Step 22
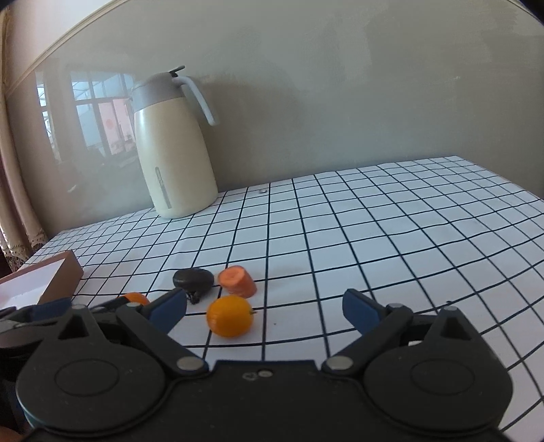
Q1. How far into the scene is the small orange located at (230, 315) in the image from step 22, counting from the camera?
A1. about 17.9 cm

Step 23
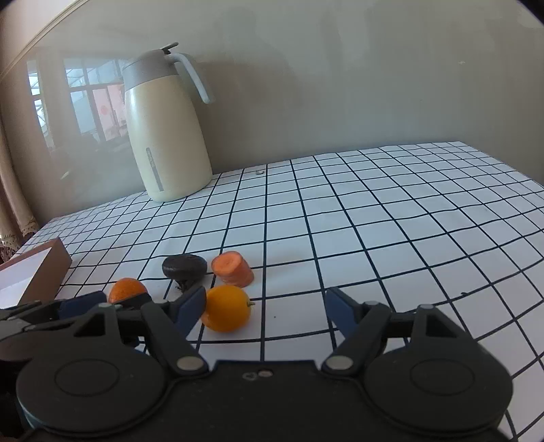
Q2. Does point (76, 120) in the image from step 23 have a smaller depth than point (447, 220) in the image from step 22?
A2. no

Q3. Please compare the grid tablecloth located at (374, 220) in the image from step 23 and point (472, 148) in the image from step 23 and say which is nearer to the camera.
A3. the grid tablecloth located at (374, 220) in the image from step 23

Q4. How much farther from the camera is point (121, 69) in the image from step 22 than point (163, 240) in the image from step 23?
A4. 11.0 cm

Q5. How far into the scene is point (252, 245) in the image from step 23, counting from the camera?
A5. about 26.0 cm

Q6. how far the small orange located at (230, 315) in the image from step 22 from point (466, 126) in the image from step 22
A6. about 66.7 cm

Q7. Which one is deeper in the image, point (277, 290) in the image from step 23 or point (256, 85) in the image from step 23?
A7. point (256, 85) in the image from step 23

